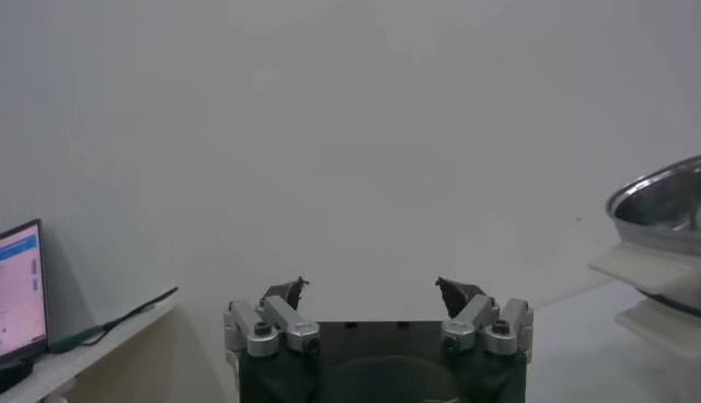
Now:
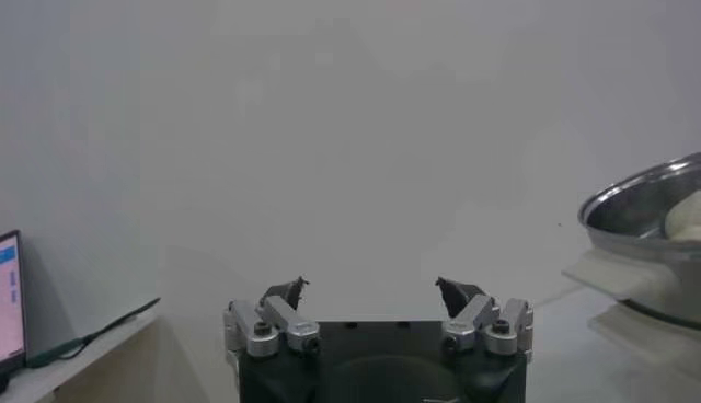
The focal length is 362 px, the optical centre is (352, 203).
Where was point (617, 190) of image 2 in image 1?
[647, 182]
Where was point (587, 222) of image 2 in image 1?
[615, 215]
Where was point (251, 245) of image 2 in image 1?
[267, 236]
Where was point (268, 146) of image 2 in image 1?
[285, 136]
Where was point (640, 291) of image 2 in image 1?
[674, 286]
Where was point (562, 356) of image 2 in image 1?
[583, 352]
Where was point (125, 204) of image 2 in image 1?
[143, 194]
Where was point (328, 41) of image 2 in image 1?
[345, 30]
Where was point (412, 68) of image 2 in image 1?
[431, 57]
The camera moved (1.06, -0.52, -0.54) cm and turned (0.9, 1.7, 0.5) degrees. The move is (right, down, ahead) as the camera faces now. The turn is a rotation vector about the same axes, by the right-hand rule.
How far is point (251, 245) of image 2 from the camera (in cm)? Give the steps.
Same point in image 1: (267, 236)
Lens distortion: small
Corrected for the turn = (267, 236) rotated by (-0.9, -1.7, -0.5) degrees = (256, 243)
Parallax in x = 256 - 251 = 5 px, too small to triangulate
Estimated depth ≈ 66.3 cm
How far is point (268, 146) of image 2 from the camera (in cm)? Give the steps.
Same point in image 1: (285, 136)
Lens distortion: small
Corrected for the turn = (285, 136) rotated by (-0.9, -1.7, -0.5) degrees = (273, 142)
Parallax in x = 273 - 268 = 5 px, too small to triangulate
Estimated depth ≈ 64.1 cm
